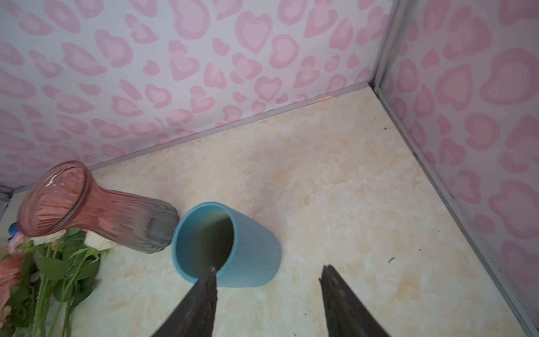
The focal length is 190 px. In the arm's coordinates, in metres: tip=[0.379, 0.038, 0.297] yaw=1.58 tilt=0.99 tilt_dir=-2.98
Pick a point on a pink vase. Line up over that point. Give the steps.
Pink vase: pixel (66, 201)
Where the gripper would land: (300, 279)
Error right in the image: about -0.325 m
Error up in the image: about 0.095 m
Image right, in the arm's axes = (cos(yaw), sin(yaw)) = (cos(1.58), sin(1.58)) = (-0.009, 1.000)
Image up, in the arm's axes = (-sin(yaw), cos(yaw)) = (-1.000, -0.009)
Move = error right * image right + error up * image up = -0.325 * (-0.009, 1.000) + 0.095 * (-1.000, -0.009) = (-0.092, -0.326) m
Target = tip + move = (0.379, 0.038) + (-0.092, -0.326) = (0.287, -0.288) m
Distance to move = sqrt((-0.092)^2 + (-0.326)^2) = 0.339 m
Already lined up (within 0.02 m)? 0.339 >= 0.02, so no
